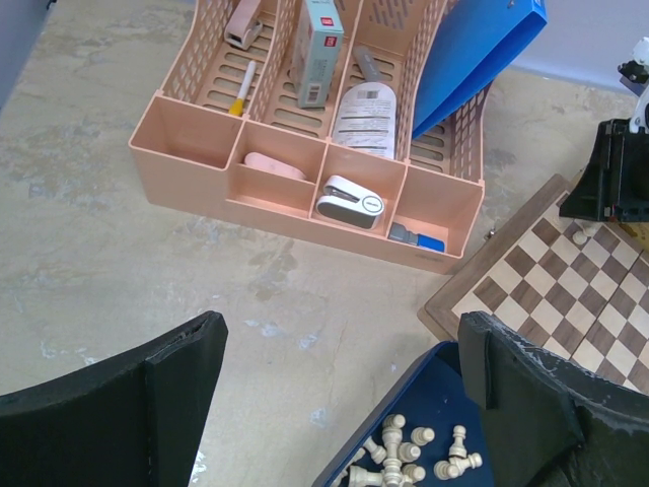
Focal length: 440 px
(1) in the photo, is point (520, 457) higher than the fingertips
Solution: no
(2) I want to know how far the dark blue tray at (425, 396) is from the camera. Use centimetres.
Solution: 41.5
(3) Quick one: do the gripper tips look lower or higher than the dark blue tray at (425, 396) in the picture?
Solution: higher
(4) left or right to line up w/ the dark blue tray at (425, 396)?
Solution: right
